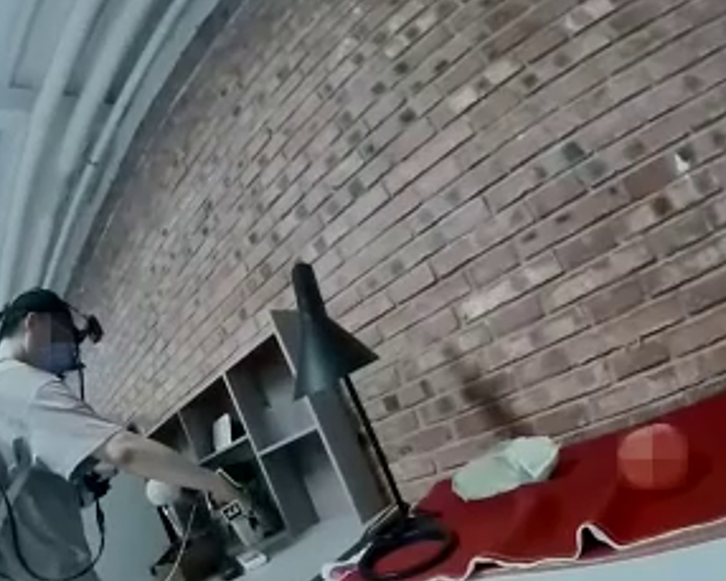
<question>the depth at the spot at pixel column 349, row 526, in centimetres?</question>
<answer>Looks like 83.2 cm.</answer>
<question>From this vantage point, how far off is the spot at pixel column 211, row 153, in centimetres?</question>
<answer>Somewhere near 134.8 cm.</answer>
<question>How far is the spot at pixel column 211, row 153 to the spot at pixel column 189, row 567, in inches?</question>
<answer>About 53.7 in.</answer>
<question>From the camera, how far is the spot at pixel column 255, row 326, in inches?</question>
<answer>47.7 in, roughly.</answer>
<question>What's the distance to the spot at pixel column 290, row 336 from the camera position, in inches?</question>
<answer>Estimated at 39.6 in.</answer>
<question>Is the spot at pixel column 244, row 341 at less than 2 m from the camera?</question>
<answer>yep</answer>
